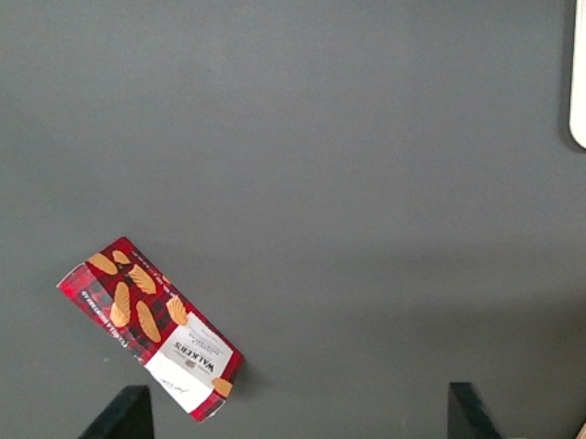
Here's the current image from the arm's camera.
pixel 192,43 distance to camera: 22.8 inches
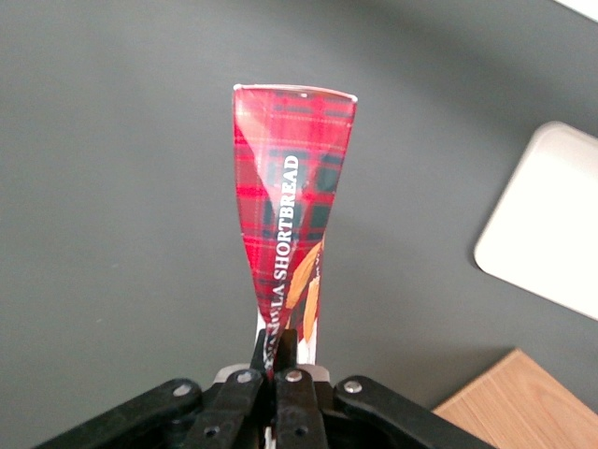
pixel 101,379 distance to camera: 27.1 inches
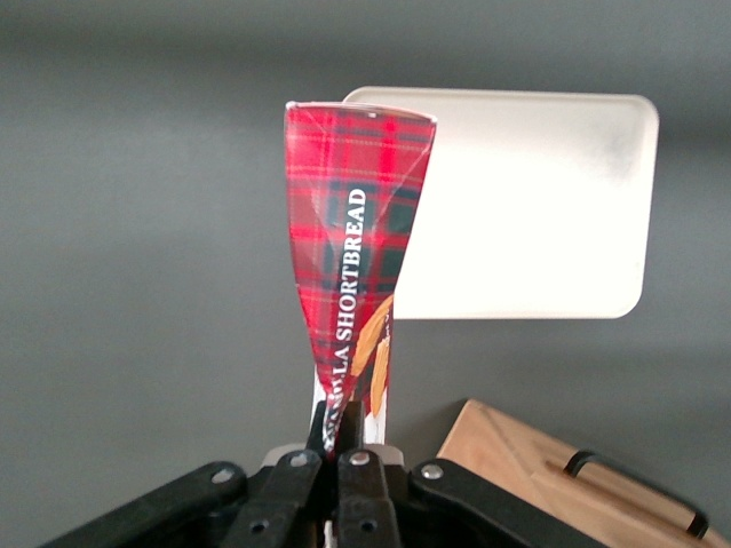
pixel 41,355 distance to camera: 21.1 inches
